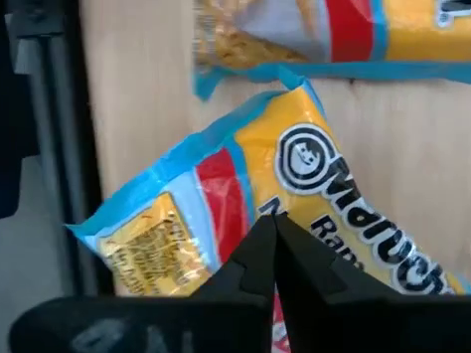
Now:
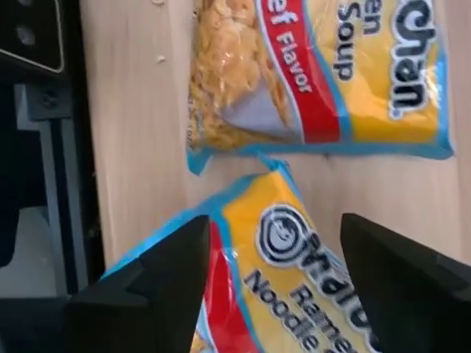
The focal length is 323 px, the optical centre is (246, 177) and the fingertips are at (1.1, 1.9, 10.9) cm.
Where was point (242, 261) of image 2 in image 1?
[259, 187]
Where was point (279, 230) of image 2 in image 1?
[302, 153]
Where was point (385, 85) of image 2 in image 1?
out of view
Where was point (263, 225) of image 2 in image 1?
[284, 147]
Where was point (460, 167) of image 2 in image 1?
out of view
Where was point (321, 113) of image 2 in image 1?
[354, 18]
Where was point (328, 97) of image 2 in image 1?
out of view
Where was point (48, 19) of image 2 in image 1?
out of view
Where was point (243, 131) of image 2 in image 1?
[259, 43]
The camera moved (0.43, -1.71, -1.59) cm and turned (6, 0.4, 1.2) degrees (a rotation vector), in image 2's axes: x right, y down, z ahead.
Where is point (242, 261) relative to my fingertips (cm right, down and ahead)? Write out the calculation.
Same point in image 1: (259, 187)
Lens distortion: small
Corrected for the turn = (259, 187) rotated by (-6, -0.4, -1.2) degrees = (257, 221)
Shift in y = 221 - 261 = -40 px
Pixels from centre = 221 - 177 = 44 px
Depth = (focal length * move down - pixels from centre * move ahead) / shift = (323 * (-1.71) - 44 * (-1.59)) / (-40) = (-552.33 - (-69.96)) / (-40) = -482.37 / (-40) = 12.1 cm
Right of the camera = (x - centre x) * depth / focal length = (242 - 246) * 12.1 / 323 = -0.1 cm
Down from the camera = (y - centre y) * depth / focal length = (261 - 177) * 12.1 / 323 = 3.1 cm
Offset = (right, down, depth) - fingertips = (-0.1, 3.1, 12.1) - (1.1, 1.9, 10.9) = (-1.2, 1.2, 1.2) cm
Would the fingertips close on that exact spot? maybe
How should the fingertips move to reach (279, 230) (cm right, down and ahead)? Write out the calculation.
Same point in image 1: (302, 153)
Lens distortion: small
Corrected for the turn = (302, 153) rotated by (-6, -0.4, -1.2) degrees = (299, 186)
Shift in y = 186 - 230 = -44 px
Pixels from centre = 186 - 177 = 9 px
Depth = (focal length * move down - pixels from centre * move ahead) / shift = (323 * (-1.71) - 9 * (-1.59)) / (-44) = (-552.33 - (-14.31)) / (-44) = -538.02 / (-44) = 12.2 cm
Right of the camera = (x - centre x) * depth / focal length = (279 - 246) * 12.2 / 323 = 1.2 cm
Down from the camera = (y - centre y) * depth / focal length = (230 - 177) * 12.2 / 323 = 2.0 cm
Offset = (right, down, depth) - fingertips = (1.2, 2.0, 12.2) - (1.1, 1.9, 10.9) = (0.1, 0.1, 1.3) cm
Would the fingertips close on that exact spot? maybe
